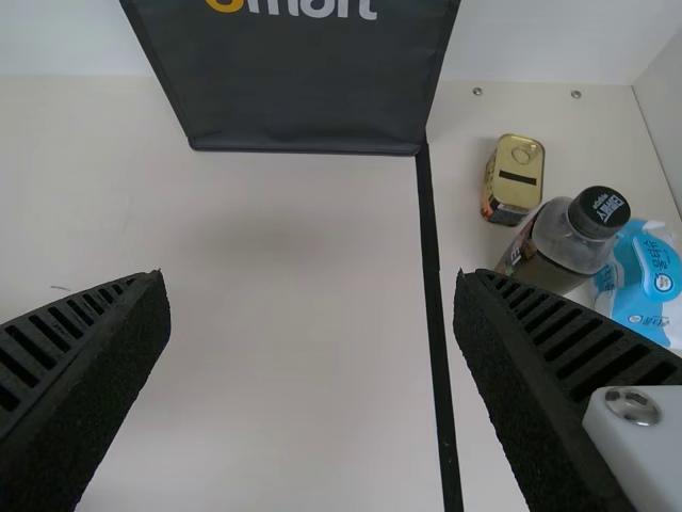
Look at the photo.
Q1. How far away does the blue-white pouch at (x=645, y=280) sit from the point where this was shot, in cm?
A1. About 40.3cm from the camera.

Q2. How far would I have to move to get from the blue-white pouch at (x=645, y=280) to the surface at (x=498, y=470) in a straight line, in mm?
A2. It comes to 232mm.

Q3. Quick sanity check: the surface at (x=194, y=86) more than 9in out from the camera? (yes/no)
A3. Yes

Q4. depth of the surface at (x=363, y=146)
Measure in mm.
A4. Around 523mm.

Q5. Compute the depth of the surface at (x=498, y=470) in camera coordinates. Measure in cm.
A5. It's 39.0cm away.

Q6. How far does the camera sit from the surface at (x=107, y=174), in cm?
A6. Maybe 51.8cm.

